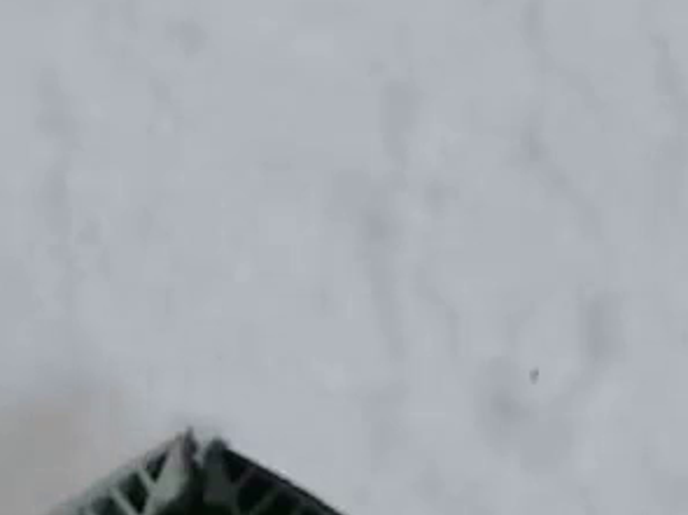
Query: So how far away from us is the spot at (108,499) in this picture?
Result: 4.4 inches
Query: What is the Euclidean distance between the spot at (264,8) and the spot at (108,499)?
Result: 4.2 inches
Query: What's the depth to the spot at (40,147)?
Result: 7.2 inches
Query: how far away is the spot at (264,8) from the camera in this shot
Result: 7.5 inches
